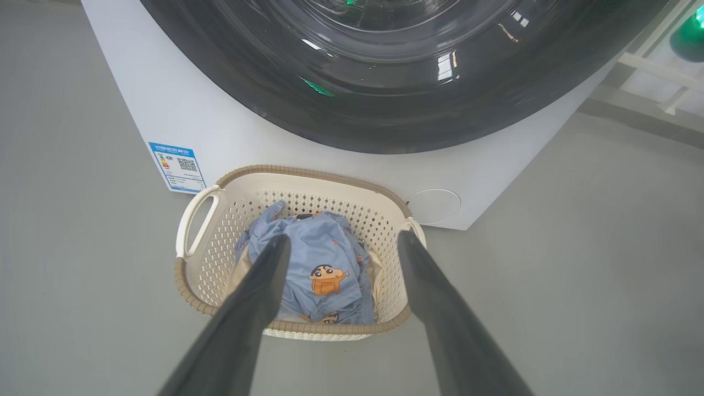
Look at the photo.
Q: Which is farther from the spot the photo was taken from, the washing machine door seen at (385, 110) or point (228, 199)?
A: Point (228, 199).
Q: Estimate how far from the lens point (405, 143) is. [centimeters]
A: Approx. 33 centimeters.
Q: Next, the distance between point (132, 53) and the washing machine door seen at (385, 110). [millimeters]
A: Approx. 293 millimeters.
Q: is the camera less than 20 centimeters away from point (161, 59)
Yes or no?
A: No.
